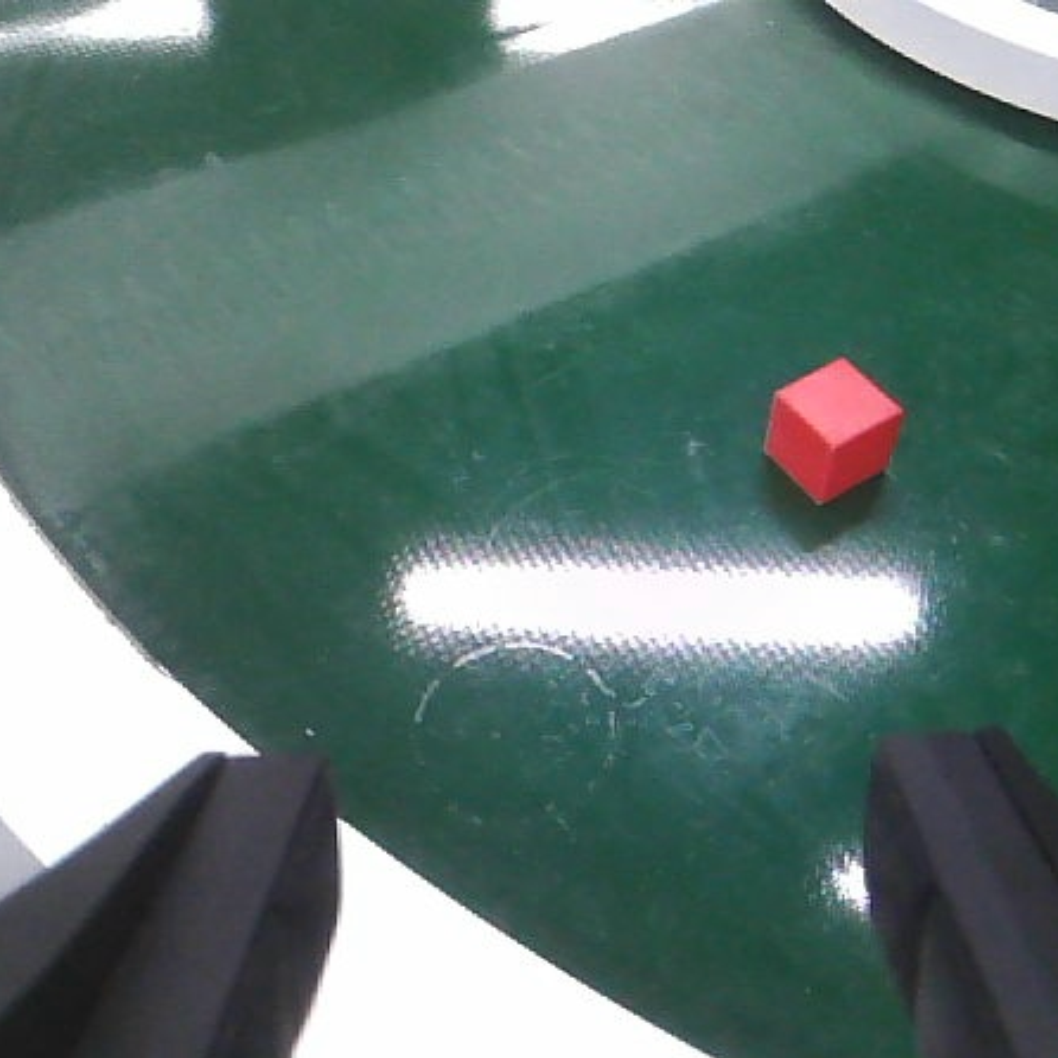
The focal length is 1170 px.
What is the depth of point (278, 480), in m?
0.458
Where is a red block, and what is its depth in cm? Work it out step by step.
Position in the image: (836, 425)
Edge pixels: (790, 473), (874, 385)
Span in pixels = sqrt((874 - 790)^2 + (473 - 385)^2) = 122 px
True span: about 4.6 cm
Distance from the camera = focal length * true span / span in pixels = 1170 * 4.6 / 122 = 44.1 cm
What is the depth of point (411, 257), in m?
0.544
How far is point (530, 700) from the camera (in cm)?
39.9
